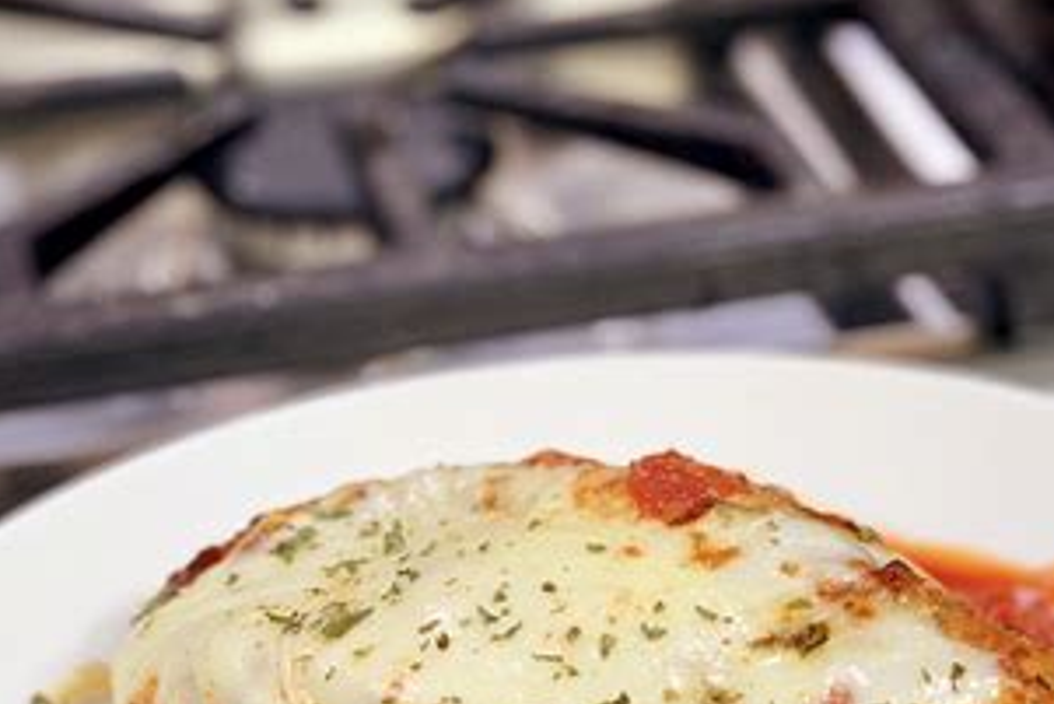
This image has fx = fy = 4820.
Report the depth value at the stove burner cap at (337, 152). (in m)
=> 1.128 m.
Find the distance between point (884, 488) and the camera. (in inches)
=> 38.4 in.
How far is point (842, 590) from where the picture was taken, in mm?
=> 838 mm.
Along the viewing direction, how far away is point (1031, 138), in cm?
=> 110.7 cm.
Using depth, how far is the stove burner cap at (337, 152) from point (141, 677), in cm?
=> 27.7 cm.
